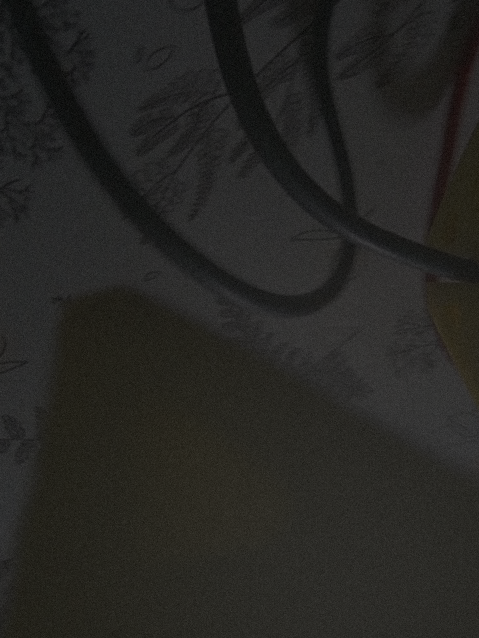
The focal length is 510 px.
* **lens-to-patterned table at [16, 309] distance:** 9.6 cm.
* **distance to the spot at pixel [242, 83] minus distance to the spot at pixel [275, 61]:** -2.6 cm.
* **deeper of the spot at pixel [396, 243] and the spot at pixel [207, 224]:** The spot at pixel [207, 224].
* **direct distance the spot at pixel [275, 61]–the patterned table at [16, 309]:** 6.6 cm.
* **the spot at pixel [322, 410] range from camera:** 11.4 cm.
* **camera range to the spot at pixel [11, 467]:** 10.7 cm.
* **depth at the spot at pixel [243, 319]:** 10.6 cm.
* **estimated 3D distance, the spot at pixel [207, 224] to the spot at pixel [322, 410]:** 4.8 cm.
